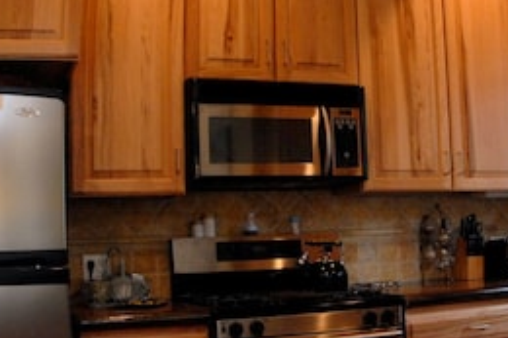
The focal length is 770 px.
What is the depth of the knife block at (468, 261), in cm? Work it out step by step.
Opposite edges: (463, 241), (463, 282)
Real size ~ 19.7 cm
Size in pixels = 282 - 241 = 41 px
Depth = focal length * real size / size in pixels = 770 * 19.7 / 41 = 370.0 cm
